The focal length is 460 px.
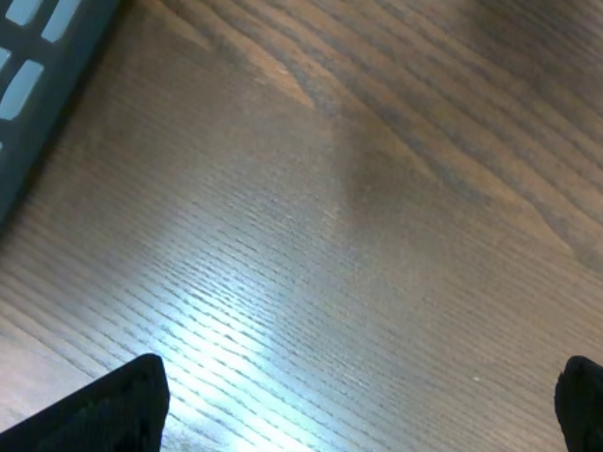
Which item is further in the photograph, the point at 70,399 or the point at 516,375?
the point at 516,375

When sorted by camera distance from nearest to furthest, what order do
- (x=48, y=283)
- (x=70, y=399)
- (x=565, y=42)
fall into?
(x=70, y=399), (x=565, y=42), (x=48, y=283)

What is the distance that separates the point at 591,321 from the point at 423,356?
95 millimetres

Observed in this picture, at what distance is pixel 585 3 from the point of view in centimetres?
22.3

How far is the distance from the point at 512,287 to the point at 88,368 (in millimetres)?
231

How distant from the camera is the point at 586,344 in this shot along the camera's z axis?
23.3 centimetres

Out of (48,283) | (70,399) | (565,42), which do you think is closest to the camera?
(70,399)

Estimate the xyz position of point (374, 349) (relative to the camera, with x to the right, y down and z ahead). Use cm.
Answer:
(4.0, 6.6, 24.3)

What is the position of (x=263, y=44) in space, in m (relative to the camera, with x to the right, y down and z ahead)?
(-0.019, -0.094, 0.239)

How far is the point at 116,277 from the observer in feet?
0.829

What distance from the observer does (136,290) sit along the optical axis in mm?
252

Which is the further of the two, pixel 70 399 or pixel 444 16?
pixel 444 16

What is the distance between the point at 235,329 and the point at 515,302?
15.2 cm

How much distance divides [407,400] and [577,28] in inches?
8.70

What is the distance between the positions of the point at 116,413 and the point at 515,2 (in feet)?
0.832

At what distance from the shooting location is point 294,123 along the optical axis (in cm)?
24.0

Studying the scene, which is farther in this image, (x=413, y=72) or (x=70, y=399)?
(x=413, y=72)

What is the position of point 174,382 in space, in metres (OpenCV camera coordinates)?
(-0.067, 0.084, 0.253)

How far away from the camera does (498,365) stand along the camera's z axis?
0.238 m

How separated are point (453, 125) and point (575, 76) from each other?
72 millimetres

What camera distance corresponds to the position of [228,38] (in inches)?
9.45

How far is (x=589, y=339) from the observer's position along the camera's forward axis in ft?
0.763

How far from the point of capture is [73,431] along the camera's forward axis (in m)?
0.071
